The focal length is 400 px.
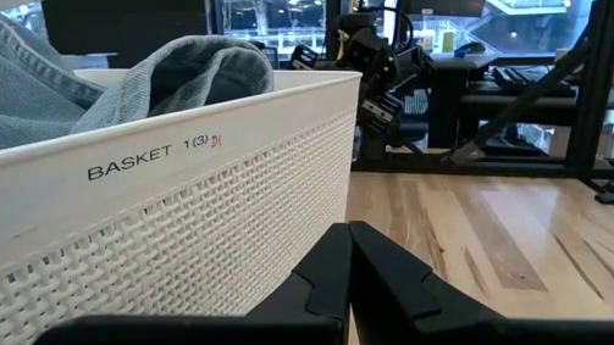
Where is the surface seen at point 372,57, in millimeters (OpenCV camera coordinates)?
(107, -187, 644)

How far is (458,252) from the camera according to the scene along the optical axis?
0.498m

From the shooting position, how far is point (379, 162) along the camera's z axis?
0.818 m

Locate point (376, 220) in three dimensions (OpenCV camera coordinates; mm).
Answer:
(107, 73, 605)

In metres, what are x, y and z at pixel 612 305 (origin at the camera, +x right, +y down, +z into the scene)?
(0.303, 0.132, 0.387)

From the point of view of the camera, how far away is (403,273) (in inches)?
2.90

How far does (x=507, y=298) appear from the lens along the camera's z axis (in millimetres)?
411

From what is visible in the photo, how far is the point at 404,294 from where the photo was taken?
6.6 cm

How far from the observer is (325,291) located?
0.067 metres

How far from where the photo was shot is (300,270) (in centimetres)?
7.6

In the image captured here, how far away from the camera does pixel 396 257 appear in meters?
0.081

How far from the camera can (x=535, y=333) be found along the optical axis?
3.4cm
